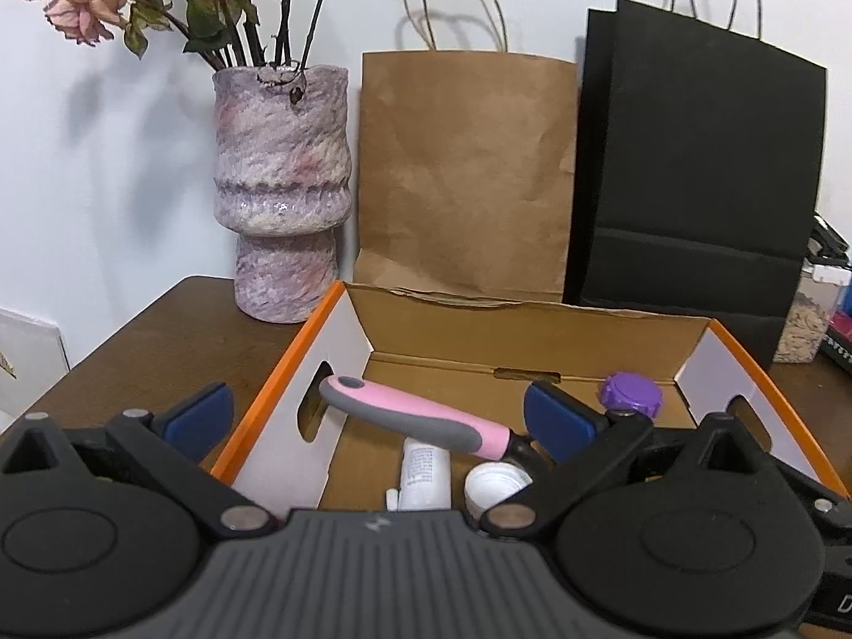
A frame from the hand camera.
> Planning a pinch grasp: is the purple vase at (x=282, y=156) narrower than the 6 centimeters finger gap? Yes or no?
No
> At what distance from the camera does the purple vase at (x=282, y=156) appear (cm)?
35.9 centimeters
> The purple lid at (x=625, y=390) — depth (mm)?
312 millimeters
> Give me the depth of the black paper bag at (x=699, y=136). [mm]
303 millimeters
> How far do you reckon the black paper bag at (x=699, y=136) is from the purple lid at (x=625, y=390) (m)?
0.221 meters
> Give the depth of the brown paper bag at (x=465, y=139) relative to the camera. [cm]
38.9 centimeters
